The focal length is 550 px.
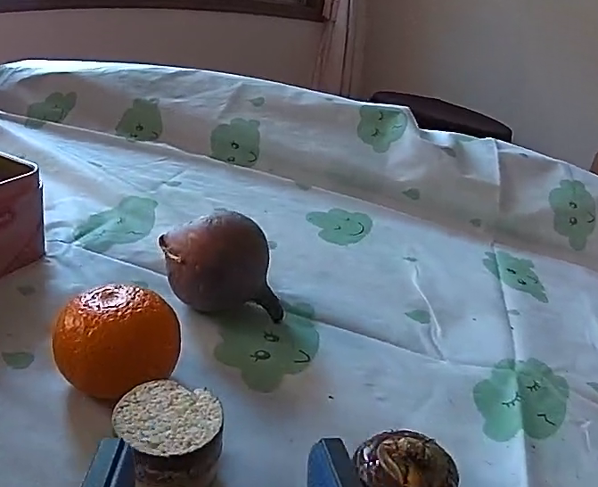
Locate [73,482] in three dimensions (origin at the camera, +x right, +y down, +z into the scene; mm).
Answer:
(-69, 73, 147)

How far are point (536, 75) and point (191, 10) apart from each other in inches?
59.18

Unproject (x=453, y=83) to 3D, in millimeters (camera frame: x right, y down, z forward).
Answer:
(732, -753, 2424)

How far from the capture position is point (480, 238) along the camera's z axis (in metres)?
0.405

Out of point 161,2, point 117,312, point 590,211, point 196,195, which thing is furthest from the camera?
point 161,2

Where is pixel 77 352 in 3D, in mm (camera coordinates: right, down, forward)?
(-75, 36, 171)

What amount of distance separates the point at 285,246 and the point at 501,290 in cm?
13.6

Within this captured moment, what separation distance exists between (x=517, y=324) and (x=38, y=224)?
0.263 m

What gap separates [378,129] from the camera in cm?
45.8

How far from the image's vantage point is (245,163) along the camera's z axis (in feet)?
1.485

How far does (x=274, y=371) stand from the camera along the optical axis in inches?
8.56

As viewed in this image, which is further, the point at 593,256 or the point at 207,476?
the point at 593,256

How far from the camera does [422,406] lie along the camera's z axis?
213 millimetres

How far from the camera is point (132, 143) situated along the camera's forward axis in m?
0.446

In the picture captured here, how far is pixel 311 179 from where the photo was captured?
0.436m

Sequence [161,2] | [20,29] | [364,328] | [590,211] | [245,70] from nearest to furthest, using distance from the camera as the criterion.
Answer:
[364,328] < [590,211] < [20,29] < [161,2] < [245,70]

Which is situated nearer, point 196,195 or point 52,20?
point 196,195

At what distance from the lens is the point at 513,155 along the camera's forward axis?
0.445 meters

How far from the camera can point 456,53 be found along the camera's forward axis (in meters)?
2.378

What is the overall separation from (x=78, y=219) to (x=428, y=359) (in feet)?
0.703

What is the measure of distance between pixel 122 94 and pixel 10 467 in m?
0.403

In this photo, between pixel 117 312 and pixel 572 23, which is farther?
pixel 572 23

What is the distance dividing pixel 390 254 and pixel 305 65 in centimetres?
217.0
